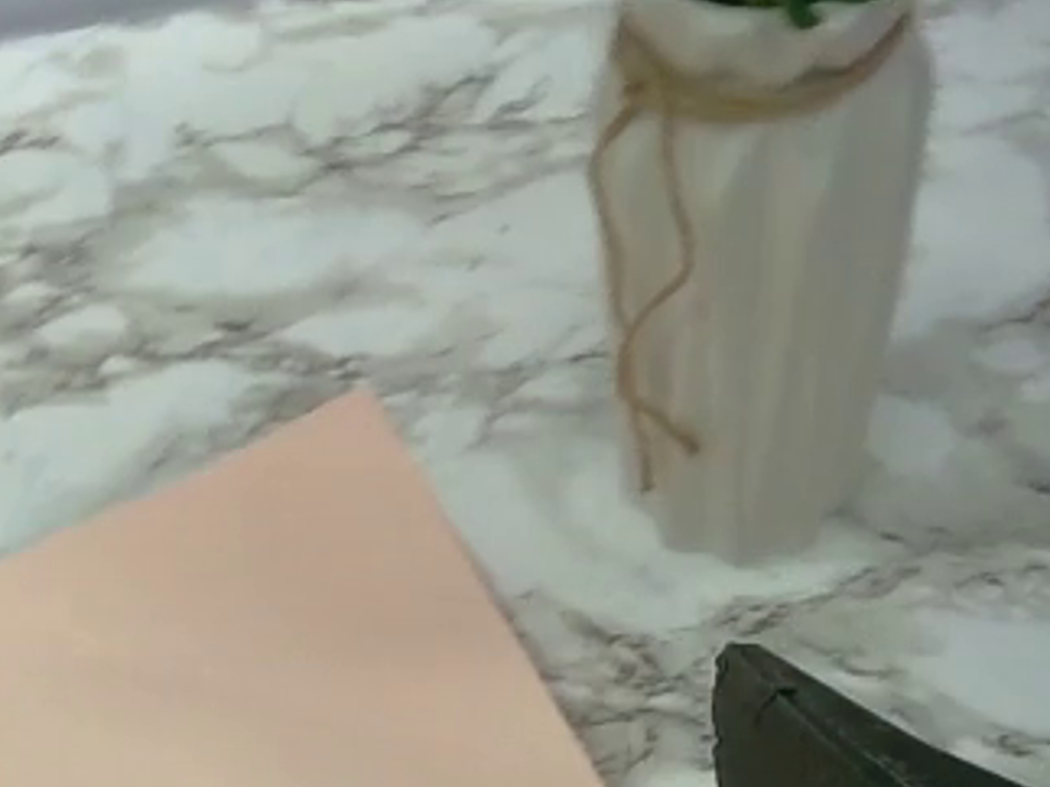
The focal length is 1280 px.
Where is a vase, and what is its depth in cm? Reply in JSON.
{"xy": [762, 141], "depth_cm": 27.1}
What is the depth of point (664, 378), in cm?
34.9
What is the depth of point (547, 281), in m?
0.519
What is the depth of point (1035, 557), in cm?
42.7
